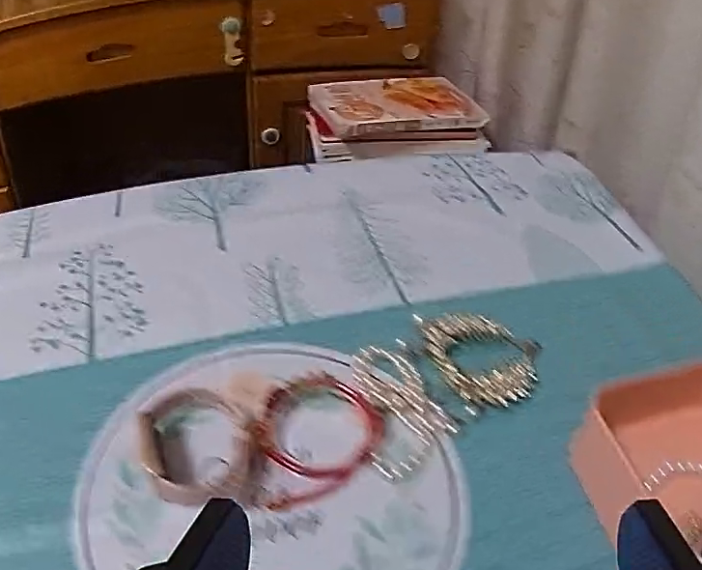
**Question:** The spot at pixel (129, 40) and the spot at pixel (458, 437): which is further from the camera? Reply in plain English.
**Answer:** I'd go with the spot at pixel (129, 40).

**Question:** The spot at pixel (92, 510) and the spot at pixel (202, 141): which is further from the camera? Reply in plain English.
**Answer:** I'd go with the spot at pixel (202, 141).

**Question:** The spot at pixel (153, 292) and the spot at pixel (319, 476): which is further from the camera? Reply in plain English.
**Answer:** I'd go with the spot at pixel (153, 292).

**Question:** I'd like the distance from the camera to the spot at pixel (481, 56). Reply in plain English.
**Answer:** 94.8 cm, roughly.

**Question:** Using depth, how far is the spot at pixel (129, 40) from the spot at pixel (202, 141)? Reply in plain English.
**Answer:** The distance is about 27.3 cm.

